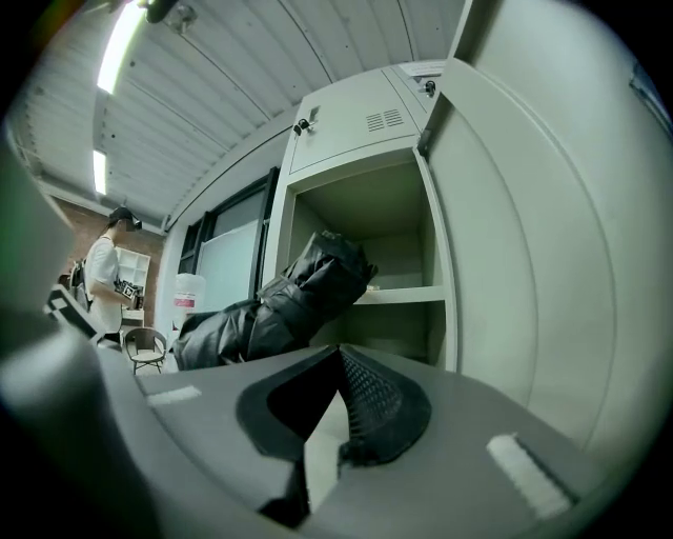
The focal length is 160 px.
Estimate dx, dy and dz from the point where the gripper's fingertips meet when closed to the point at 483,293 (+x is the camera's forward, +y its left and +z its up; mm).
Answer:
(5, -136, 30)

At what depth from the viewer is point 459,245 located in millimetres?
146

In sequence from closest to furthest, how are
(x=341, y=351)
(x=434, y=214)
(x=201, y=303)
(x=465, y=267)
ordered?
(x=341, y=351), (x=465, y=267), (x=434, y=214), (x=201, y=303)

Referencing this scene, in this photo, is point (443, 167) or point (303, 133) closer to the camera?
point (443, 167)

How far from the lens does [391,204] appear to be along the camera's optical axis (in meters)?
0.348

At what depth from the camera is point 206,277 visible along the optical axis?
5.832 ft

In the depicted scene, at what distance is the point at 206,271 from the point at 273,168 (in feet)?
5.256

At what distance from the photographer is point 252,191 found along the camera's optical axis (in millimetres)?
1634

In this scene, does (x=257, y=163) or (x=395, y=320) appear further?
(x=257, y=163)

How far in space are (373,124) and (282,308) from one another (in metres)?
0.331

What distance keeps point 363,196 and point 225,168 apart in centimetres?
200.0

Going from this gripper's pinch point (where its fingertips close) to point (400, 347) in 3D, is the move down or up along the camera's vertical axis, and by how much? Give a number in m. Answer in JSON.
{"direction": "down", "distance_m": 0.221}

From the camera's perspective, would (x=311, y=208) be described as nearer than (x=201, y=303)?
Yes

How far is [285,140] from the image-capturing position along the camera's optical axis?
3.892ft

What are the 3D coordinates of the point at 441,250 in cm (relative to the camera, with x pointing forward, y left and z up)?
(15.4, -11.2, 1.9)

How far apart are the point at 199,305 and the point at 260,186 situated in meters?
1.365

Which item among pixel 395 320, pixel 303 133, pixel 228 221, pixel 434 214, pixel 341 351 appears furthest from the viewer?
pixel 228 221

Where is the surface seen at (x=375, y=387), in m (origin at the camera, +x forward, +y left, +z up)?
(0.068, -0.019, -0.061)

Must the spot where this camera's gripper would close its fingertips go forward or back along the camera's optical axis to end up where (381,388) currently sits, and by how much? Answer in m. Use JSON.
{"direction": "back", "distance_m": 0.042}

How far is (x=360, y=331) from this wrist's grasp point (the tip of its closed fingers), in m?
0.493

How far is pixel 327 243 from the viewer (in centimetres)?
14.7

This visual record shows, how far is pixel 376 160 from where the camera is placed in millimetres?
221

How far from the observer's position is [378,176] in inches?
9.86

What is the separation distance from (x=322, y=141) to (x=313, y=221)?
176 millimetres

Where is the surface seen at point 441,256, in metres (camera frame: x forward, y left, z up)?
(0.155, -0.112, 0.012)

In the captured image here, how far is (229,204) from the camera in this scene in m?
1.855

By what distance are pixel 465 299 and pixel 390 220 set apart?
34.1 cm
